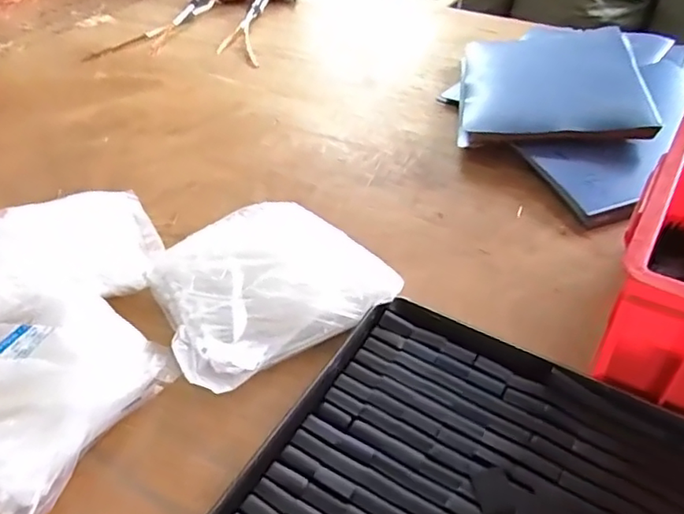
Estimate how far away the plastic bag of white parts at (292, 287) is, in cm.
55.6
